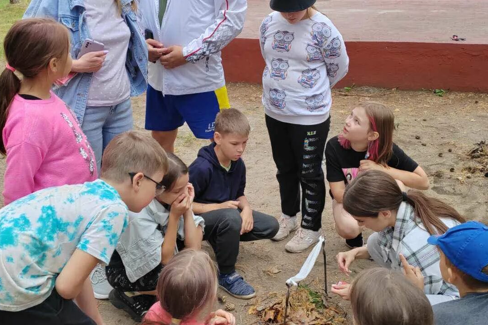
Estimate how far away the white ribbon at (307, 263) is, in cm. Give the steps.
Edge pixels: (325, 238), (288, 286)
Physical size ≈ 24.1 cm
Size in pixels = √((325 − 288)² + (286 − 238)²) = 61 px
Focal length ≈ 540 px
Depth = focal length × physical size / size in pixels = 540 × 24.1 / 61 = 213.3 cm
